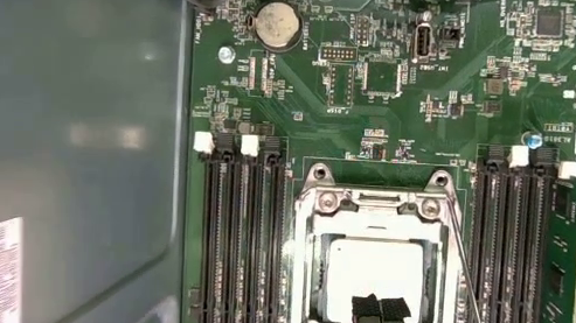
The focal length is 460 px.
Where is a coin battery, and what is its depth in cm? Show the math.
Location: (275, 25)
Endpoints: (262, 7), (293, 43)
Size in pixels = √((293 − 262)² + (43 − 7)²) = 48 px
Actual size ≈ 2.2 cm
Distance from the camera = focal length × actual size / size in pixels = 460 × 2.2 / 48 = 21.1 cm
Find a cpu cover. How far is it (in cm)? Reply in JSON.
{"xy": [373, 202], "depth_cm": 20.8}
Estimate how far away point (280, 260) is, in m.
0.215
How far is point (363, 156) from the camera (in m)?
0.214
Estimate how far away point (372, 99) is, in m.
0.213
